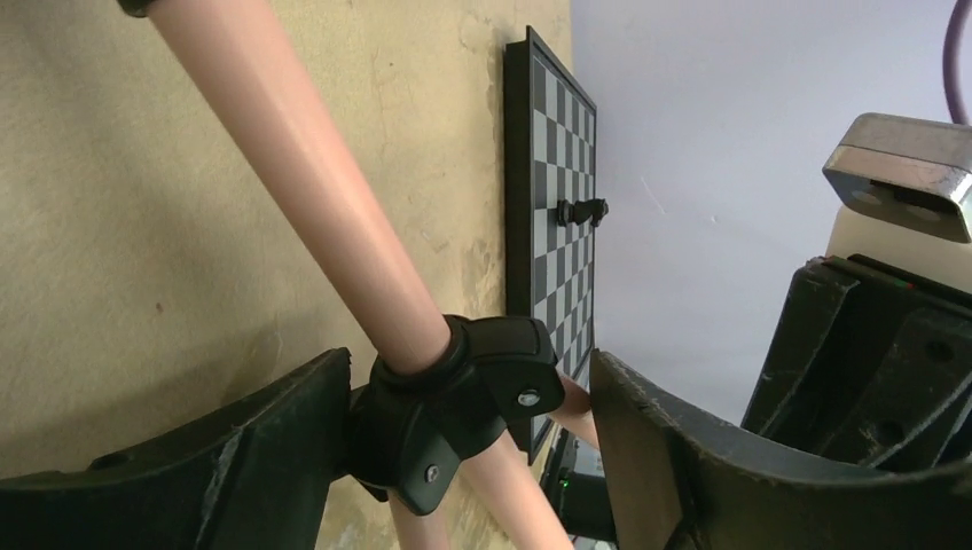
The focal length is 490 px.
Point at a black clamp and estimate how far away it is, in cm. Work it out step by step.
Location: (426, 418)
Opposite edges: (354, 477), (540, 322)
Span in pixels = √((540 − 354)² + (477 − 322)²) = 242 px
Real span ≈ 6.2 cm
Depth = focal length × real span / span in pixels = 490 × 6.2 / 242 = 12.6 cm
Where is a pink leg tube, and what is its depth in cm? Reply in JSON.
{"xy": [227, 40], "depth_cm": 8.2}
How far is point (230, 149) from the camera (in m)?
0.14
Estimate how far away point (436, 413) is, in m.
0.12
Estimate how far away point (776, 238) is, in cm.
61.9
